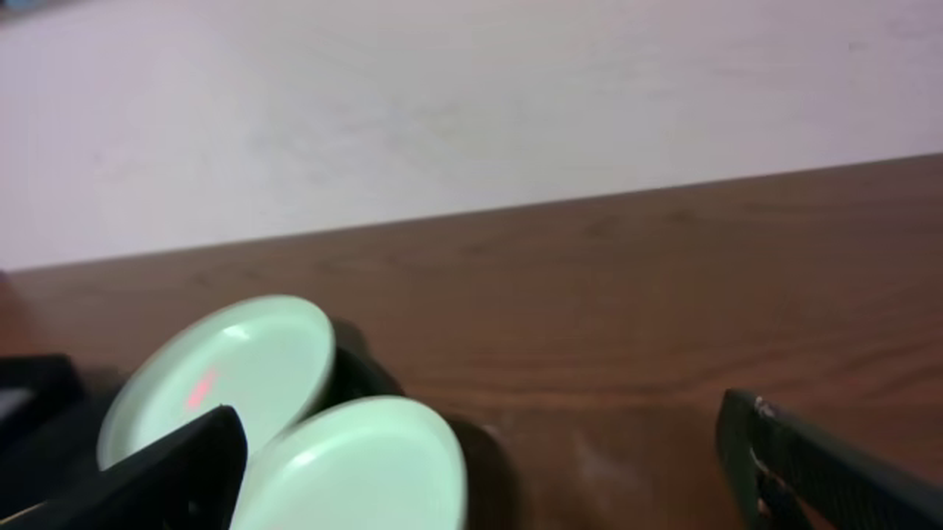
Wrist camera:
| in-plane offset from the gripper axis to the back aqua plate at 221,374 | 8 inches left, then 7 inches down |
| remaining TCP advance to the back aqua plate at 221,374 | 10 inches |
